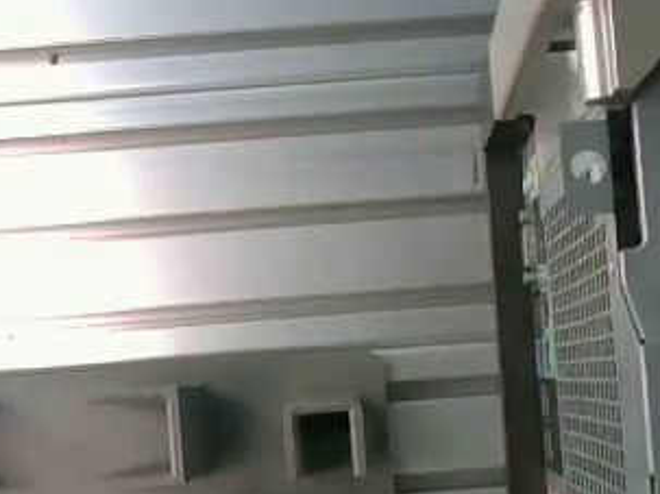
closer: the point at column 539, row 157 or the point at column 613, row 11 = the point at column 613, row 11
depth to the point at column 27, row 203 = 39.2 centimeters
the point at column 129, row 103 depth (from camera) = 39.5 centimeters
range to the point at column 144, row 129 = 39.3 centimeters
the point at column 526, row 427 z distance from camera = 34.3 centimeters
